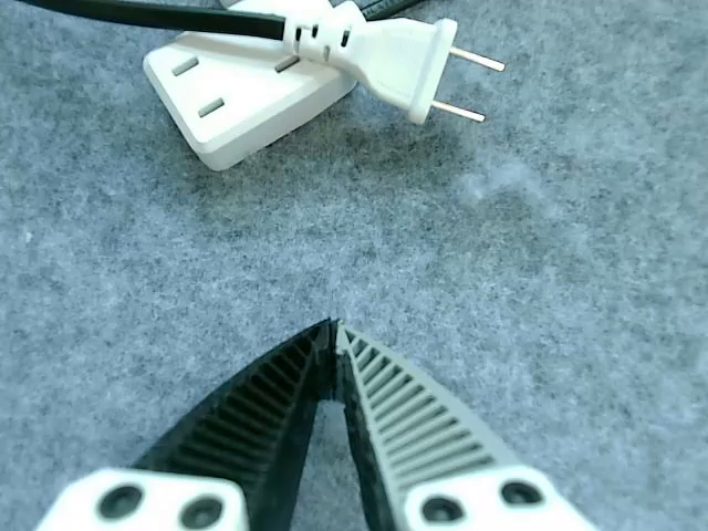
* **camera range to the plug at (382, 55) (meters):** 0.119
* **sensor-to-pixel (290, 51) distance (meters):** 0.121
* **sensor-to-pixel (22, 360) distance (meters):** 0.131
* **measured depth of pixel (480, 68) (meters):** 0.135
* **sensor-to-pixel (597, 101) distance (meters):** 0.133
